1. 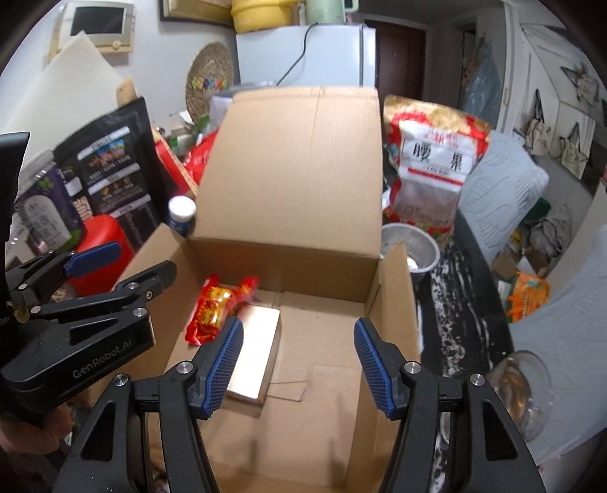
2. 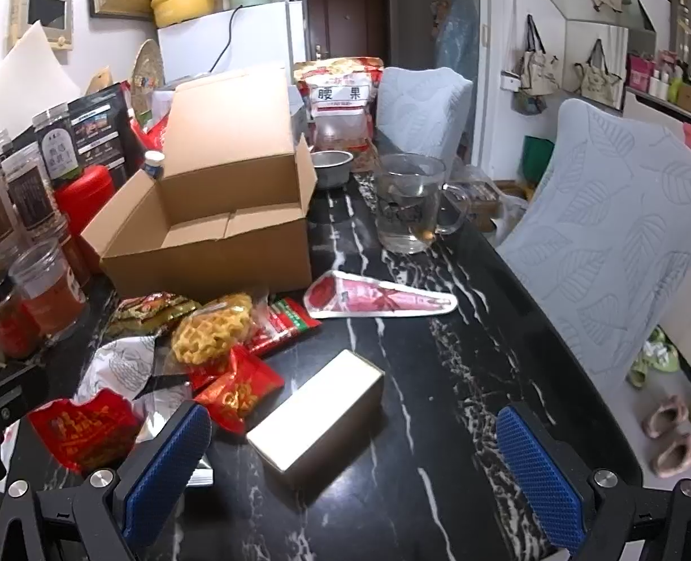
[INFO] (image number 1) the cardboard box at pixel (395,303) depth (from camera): 18.0 centimetres
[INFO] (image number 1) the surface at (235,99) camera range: 30.3 centimetres
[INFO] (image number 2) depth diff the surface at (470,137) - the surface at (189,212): 154.3 centimetres
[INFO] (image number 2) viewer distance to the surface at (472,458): 22.2 centimetres
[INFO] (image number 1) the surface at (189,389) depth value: 6.7 centimetres
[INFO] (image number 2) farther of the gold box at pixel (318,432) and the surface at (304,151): The surface at (304,151)
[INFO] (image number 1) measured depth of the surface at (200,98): 41.3 centimetres
